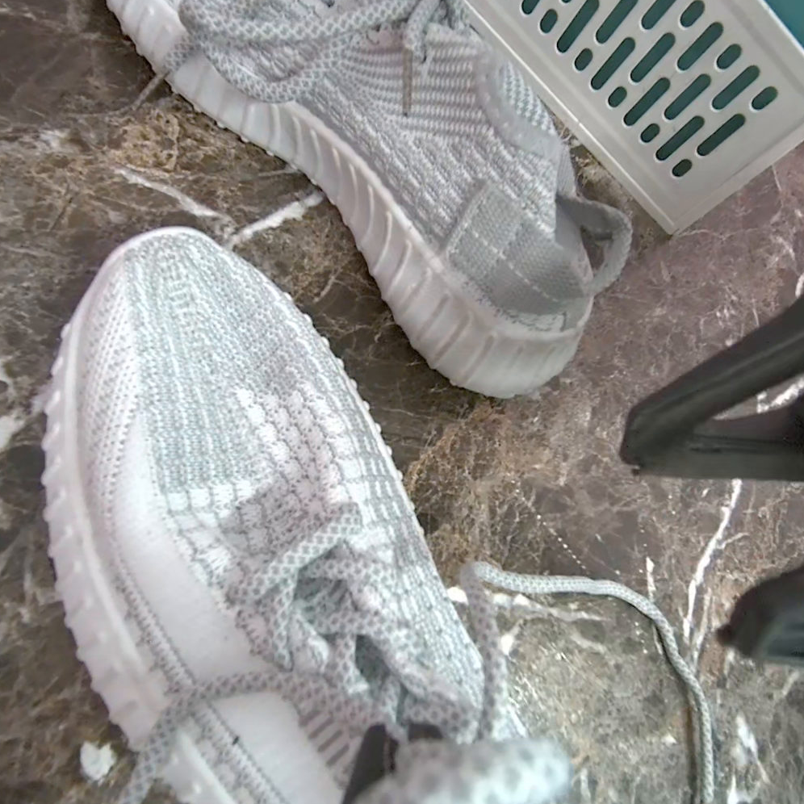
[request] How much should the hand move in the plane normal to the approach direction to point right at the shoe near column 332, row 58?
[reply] left 2.1cm, up 11.2cm
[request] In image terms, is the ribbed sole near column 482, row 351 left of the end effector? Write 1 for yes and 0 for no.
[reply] 0
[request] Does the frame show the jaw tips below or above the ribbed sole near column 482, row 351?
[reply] below
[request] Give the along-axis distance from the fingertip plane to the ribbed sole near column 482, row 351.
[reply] approx. 12.2cm
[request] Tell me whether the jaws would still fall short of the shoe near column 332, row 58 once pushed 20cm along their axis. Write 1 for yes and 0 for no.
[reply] 0
